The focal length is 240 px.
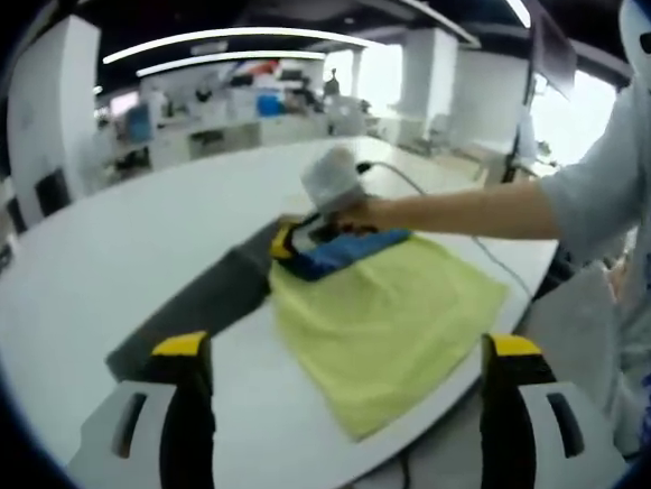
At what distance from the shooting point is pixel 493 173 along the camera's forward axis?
6.222 feet

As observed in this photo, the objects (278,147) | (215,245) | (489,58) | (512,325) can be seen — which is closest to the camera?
(512,325)

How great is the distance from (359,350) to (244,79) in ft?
20.91

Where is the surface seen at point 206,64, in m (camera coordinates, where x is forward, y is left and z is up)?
(4.230, 3.181, 4.516)

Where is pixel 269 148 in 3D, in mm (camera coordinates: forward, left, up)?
(1050, 273, 451)

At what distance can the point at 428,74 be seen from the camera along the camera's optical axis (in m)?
3.23

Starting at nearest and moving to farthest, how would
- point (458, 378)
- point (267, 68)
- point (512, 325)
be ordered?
1. point (458, 378)
2. point (512, 325)
3. point (267, 68)

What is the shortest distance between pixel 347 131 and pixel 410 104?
2465 millimetres

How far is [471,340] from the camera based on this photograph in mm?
279

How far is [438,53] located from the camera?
290.0 cm

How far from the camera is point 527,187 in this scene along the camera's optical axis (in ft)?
0.64

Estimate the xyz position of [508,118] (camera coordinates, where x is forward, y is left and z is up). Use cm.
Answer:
(312.4, -350.8, 245.4)

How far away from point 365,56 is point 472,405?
654.3 centimetres

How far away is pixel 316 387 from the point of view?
242 mm

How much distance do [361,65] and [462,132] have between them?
10.028 ft

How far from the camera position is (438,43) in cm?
277.2

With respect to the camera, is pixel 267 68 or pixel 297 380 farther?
pixel 267 68

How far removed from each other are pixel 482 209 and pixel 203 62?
22.654 feet

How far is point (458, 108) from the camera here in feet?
12.87

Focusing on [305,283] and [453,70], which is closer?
[305,283]

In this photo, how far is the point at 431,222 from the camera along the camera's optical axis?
0.891 feet

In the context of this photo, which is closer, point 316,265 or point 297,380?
point 297,380

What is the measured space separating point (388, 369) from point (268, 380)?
0.477 feet
